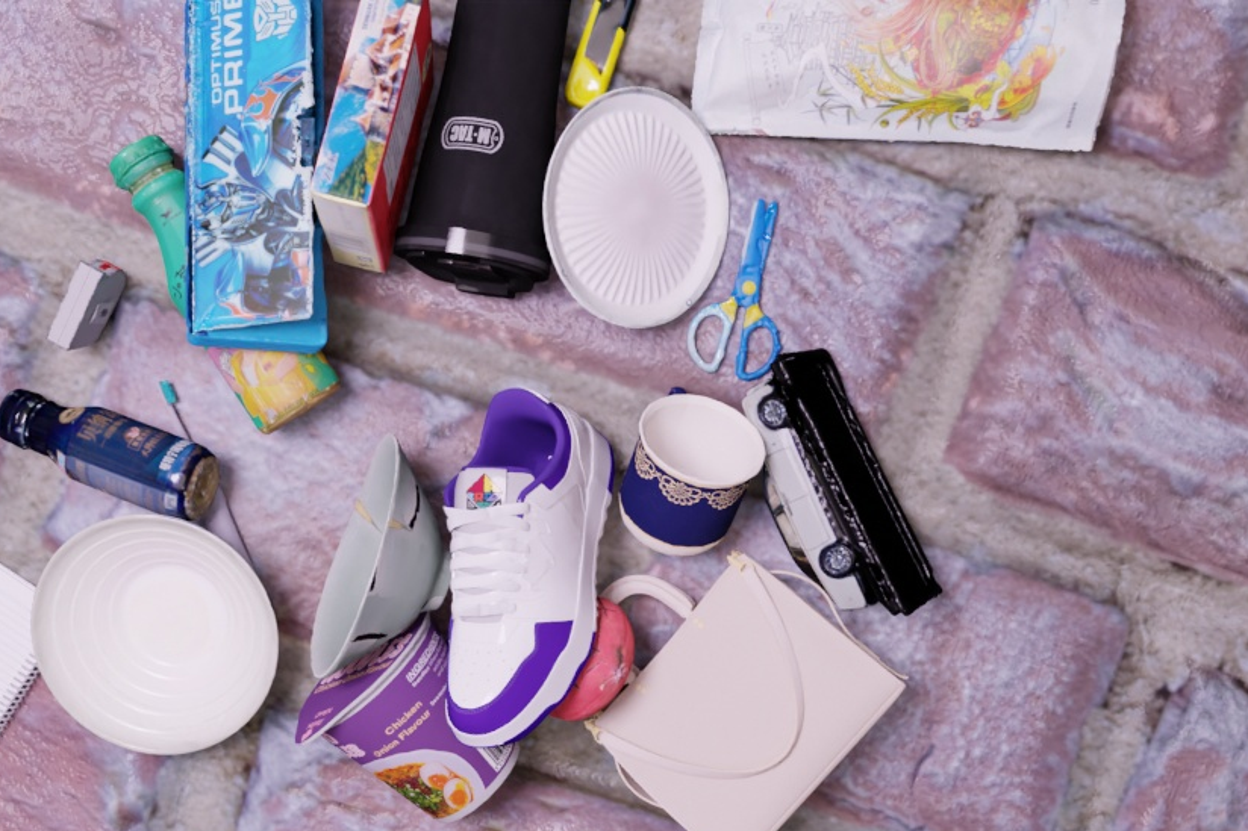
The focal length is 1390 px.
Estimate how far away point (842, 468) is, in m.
0.92
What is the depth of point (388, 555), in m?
0.90
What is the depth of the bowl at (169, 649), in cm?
99.3
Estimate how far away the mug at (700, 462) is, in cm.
96.0
